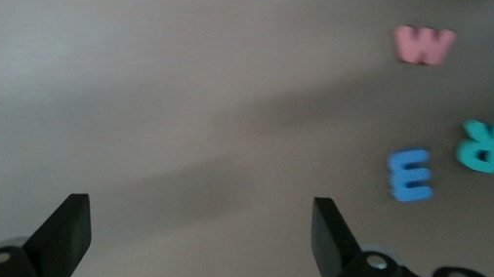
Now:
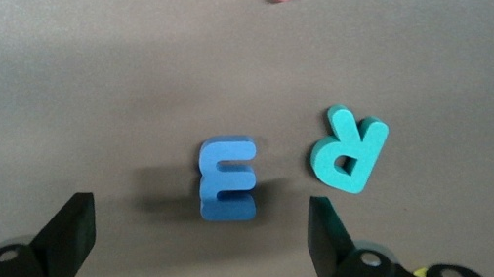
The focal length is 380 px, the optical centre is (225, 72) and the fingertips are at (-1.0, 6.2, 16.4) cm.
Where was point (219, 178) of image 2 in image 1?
[404, 174]
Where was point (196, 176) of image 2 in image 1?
[387, 175]
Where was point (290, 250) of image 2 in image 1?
[455, 214]
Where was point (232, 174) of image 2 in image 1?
[413, 170]
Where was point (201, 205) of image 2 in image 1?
[396, 192]
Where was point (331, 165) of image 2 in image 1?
[473, 157]
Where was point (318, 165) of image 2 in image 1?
[464, 158]
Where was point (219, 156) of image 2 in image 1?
[402, 161]
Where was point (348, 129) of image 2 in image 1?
[480, 132]
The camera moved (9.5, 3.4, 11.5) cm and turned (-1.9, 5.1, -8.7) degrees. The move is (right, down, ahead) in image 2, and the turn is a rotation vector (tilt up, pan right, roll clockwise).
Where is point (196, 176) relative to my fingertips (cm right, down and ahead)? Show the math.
Match in image 1: (387, 175)
Lens distortion: small
Without the rotation = (387, 175) rotated by (1.9, -5.1, 8.7) degrees = (332, 178)
Parallax in x = 332 - 196 = 136 px
Pixels from centre = 332 - 225 = 107 px
Depth = (focal length × move right - pixels from centre × move ahead) / parallax = (380 × 9.5 - 107 × 11.5) / 136 = (3610 - 1230.5) / 136 = 2379.5 / 136 = 17.5 cm
Right of the camera = (x - centre x) × depth / focal length = (196 - 225) × 17.5 / 380 = -1.3 cm
Down from the camera = (y - centre y) × depth / focal length = (176 - 72) × 17.5 / 380 = 4.8 cm
From the fingertips = (right, down, depth) - fingertips = (-1.3, 4.8, 17.5) - (-1.0, 6.2, 16.4) = (-0.3, -1.4, 1.1) cm
Between the fingers? maybe
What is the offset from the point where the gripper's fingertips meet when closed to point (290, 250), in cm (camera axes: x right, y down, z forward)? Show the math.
Match in image 1: (455, 214)
Lens distortion: small
Without the rotation = (455, 214) rotated by (1.9, -5.1, 8.7) degrees = (387, 223)
Parallax in x = 387 - 290 = 97 px
Pixels from centre = 387 - 225 = 162 px
Depth = (focal length × move right - pixels from centre × move ahead) / parallax = (380 × 9.5 - 162 × 11.5) / 97 = (3610 - 1863) / 97 = 1747 / 97 = 18.0 cm
Right of the camera = (x - centre x) × depth / focal length = (290 - 225) × 18.0 / 380 = 3.1 cm
Down from the camera = (y - centre y) × depth / focal length = (250 - 72) × 18.0 / 380 = 8.4 cm
From the fingertips = (right, down, depth) - fingertips = (3.1, 8.4, 18.0) - (-1.0, 6.2, 16.4) = (4.1, 2.2, 1.6) cm
Between the fingers? no
